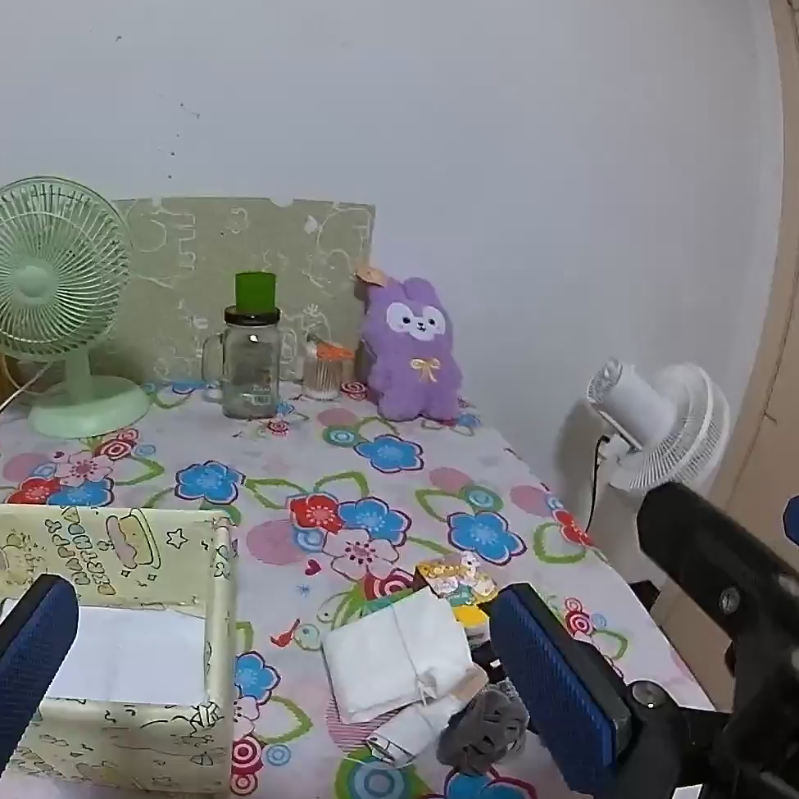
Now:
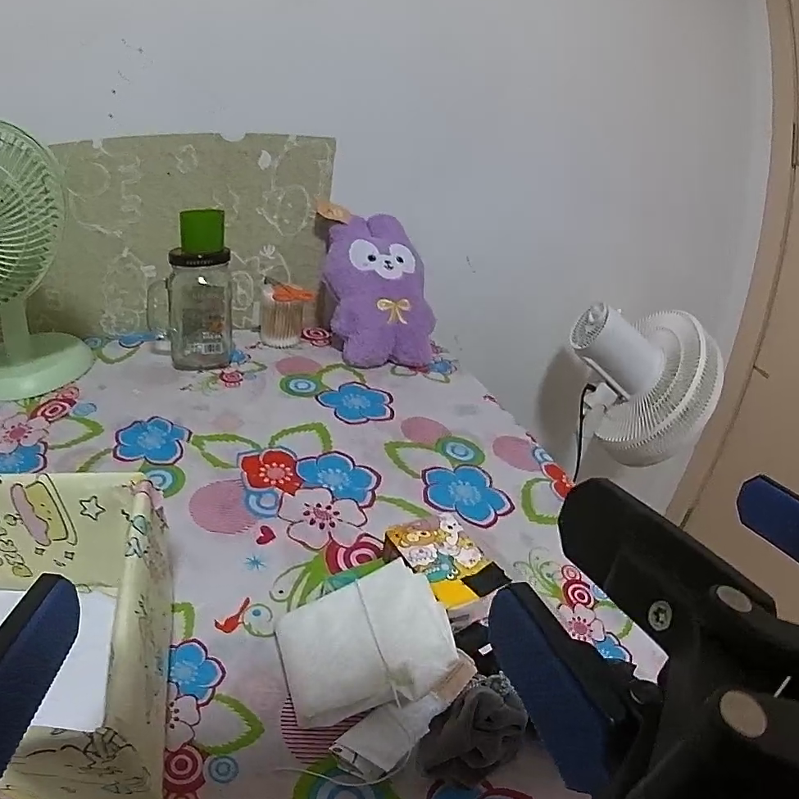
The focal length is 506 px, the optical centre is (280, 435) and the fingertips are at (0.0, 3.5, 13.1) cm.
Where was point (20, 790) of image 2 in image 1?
[111, 766]
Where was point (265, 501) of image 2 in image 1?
[312, 539]
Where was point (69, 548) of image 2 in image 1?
[152, 571]
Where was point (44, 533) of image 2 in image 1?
[132, 558]
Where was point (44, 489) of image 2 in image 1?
[136, 521]
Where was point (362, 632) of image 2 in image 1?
[395, 645]
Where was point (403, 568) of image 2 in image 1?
[430, 595]
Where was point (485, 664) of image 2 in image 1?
[494, 674]
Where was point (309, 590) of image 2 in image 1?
[350, 613]
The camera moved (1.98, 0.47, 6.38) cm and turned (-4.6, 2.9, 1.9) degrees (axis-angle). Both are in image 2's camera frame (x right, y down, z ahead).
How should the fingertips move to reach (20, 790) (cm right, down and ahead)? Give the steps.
Same point in image 1: (111, 766)
Lens distortion: too large to triangulate
Depth by eye: about 15.8 cm
Right of the camera: about -11.4 cm
Down from the camera: about 15.5 cm
From the fingertips = (right, down, depth) - fingertips = (-11.4, 15.5, 15.8) - (0.0, 3.5, 13.1) = (-11.4, 12.0, 2.7) cm
Between the fingers? no
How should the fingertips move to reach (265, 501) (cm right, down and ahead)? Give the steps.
Same point in image 1: (312, 539)
Lens distortion: small
Without the rotation = (312, 539) rotated by (4.6, -2.9, -1.9) degrees = (289, 496)
Shift in x = 289 - 265 = 24 px
Pixels from centre = 289 - 280 = 9 px
Depth = (focal length * move right - pixels from centre * move ahead) / shift = (506 * 1.98 - 9 * 6.38) / 24 = (1001.88 - 57.42) / 24 = 944.46 / 24 = 39.4 cm
Right of the camera = (x - centre x) * depth / focal length = (265 - 280) * 39.4 / 506 = -1.2 cm
Down from the camera = (y - centre y) * depth / focal length = (501 - 435) * 39.4 / 506 = 5.1 cm
From the fingertips = (right, down, depth) - fingertips = (-1.2, 5.1, 39.4) - (0.0, 3.5, 13.1) = (-1.2, 1.6, 26.3) cm
Between the fingers? no
